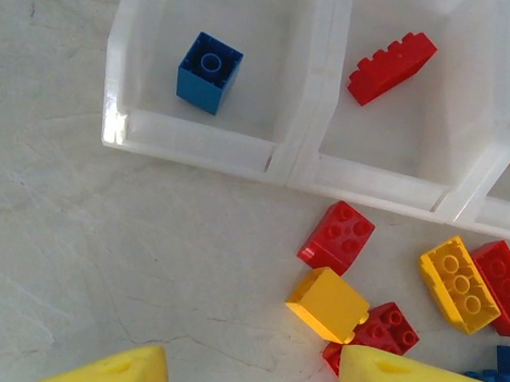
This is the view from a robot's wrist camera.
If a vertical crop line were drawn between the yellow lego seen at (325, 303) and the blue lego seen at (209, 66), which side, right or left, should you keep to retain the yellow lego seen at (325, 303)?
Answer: right
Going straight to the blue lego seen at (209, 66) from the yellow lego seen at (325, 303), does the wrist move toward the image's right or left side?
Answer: left
